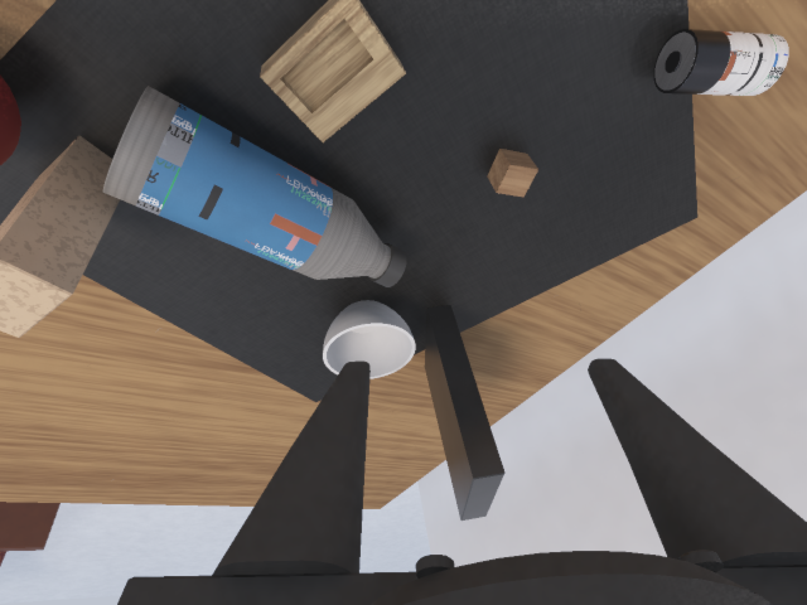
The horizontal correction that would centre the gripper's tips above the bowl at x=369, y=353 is 8 inches.
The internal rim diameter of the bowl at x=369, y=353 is 3 inches.
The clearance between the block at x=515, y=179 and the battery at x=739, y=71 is 3 inches.
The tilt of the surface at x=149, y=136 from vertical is 45°.
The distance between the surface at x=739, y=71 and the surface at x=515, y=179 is 5 inches.
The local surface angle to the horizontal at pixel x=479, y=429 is 90°.
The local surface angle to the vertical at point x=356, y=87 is 89°.
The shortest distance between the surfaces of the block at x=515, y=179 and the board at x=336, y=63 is 4 inches.
